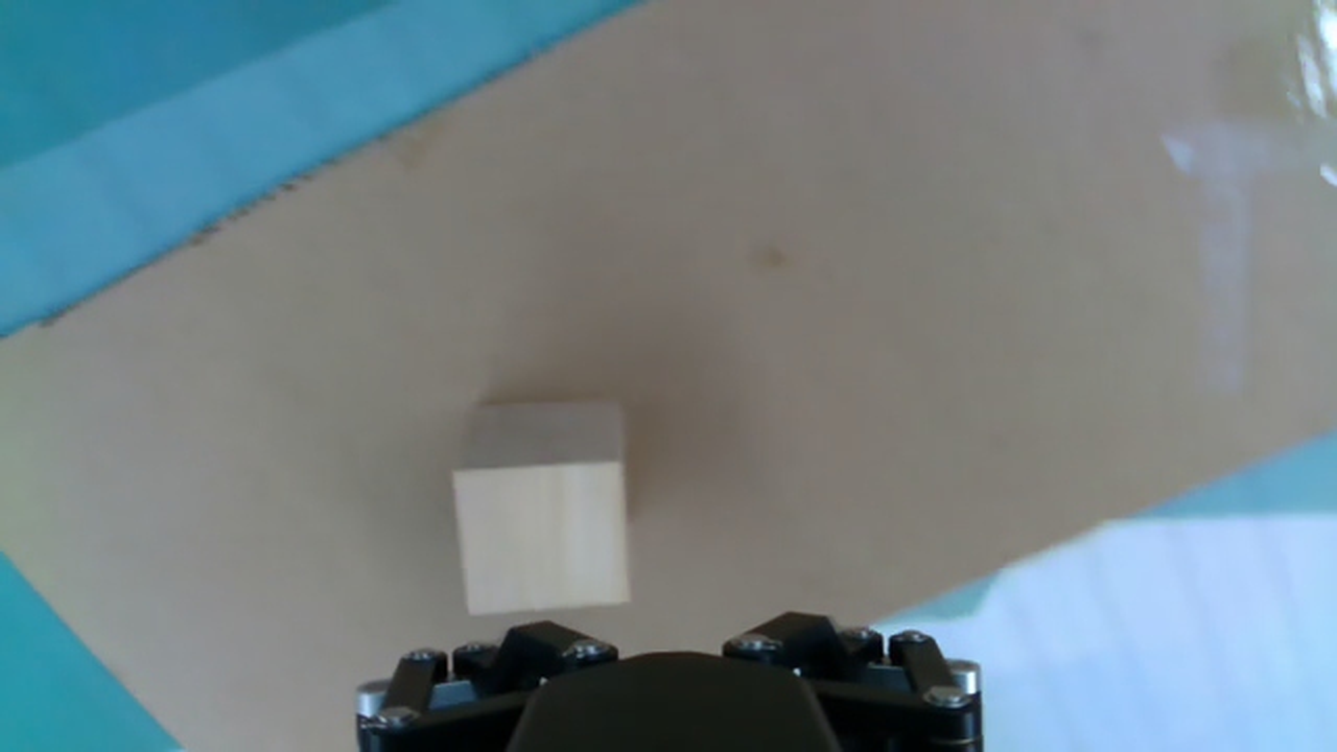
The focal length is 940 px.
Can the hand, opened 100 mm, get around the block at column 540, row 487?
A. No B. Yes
B
